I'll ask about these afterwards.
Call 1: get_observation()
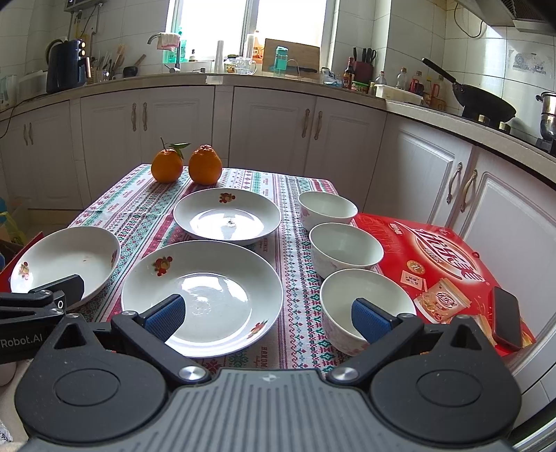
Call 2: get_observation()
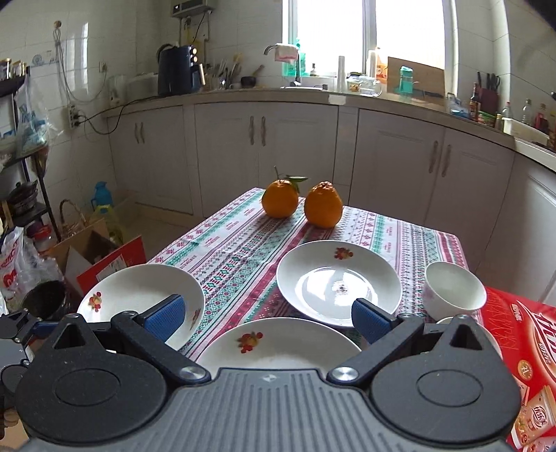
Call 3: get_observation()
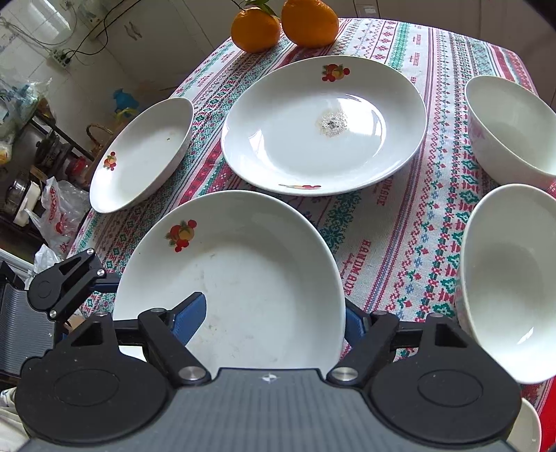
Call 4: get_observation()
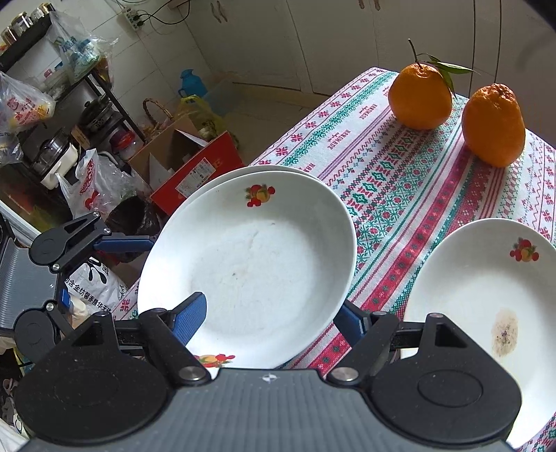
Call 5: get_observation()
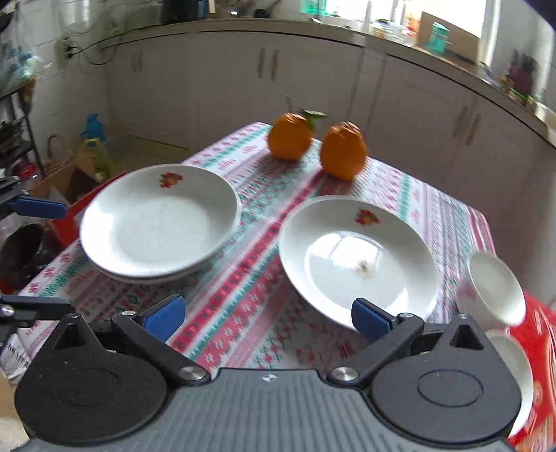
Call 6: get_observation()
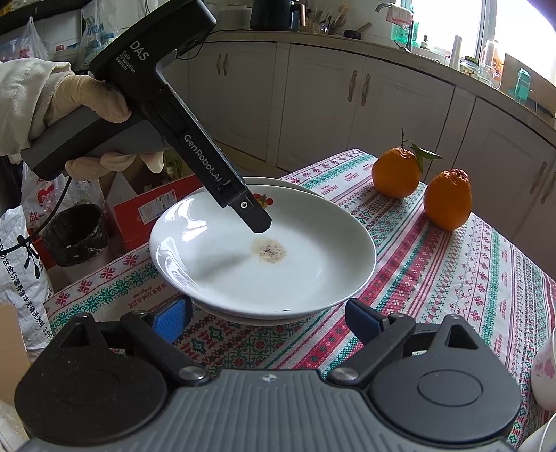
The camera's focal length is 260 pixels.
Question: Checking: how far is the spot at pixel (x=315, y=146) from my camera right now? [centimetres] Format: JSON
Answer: {"result_cm": 116.6}

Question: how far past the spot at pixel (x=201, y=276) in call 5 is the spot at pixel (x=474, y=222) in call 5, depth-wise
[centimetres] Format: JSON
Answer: {"result_cm": 13.4}

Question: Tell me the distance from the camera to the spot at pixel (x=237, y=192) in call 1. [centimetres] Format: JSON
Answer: {"result_cm": 50.1}

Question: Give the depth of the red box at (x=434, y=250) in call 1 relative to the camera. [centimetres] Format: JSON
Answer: {"result_cm": 48.1}

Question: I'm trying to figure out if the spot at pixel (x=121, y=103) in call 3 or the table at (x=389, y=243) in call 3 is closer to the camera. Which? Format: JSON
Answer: {"result": "table at (x=389, y=243) in call 3"}

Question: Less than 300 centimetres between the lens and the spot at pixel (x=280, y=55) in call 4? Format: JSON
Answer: {"result": true}

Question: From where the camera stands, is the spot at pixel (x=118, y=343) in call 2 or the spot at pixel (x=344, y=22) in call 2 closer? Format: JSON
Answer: {"result": "spot at pixel (x=118, y=343) in call 2"}

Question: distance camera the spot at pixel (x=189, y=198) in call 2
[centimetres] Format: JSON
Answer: {"result_cm": 151.9}

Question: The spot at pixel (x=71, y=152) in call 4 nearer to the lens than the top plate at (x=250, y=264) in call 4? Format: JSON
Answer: {"result": false}

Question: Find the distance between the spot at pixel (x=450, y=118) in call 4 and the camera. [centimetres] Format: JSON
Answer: {"result_cm": 25.0}

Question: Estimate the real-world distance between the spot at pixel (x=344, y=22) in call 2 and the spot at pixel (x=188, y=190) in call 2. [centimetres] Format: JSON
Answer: {"result_cm": 147.8}

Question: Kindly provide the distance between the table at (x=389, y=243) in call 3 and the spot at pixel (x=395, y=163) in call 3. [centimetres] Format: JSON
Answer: {"result_cm": 5.7}

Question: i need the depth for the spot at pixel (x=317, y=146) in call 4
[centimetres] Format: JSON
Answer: {"result_cm": 28.2}

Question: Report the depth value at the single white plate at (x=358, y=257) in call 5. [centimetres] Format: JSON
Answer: {"result_cm": 28.6}

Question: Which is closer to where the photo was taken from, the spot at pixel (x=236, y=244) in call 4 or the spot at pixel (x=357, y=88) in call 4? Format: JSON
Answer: {"result": "spot at pixel (x=236, y=244) in call 4"}

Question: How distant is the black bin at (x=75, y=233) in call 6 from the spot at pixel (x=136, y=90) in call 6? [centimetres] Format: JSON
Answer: {"result_cm": 89.6}

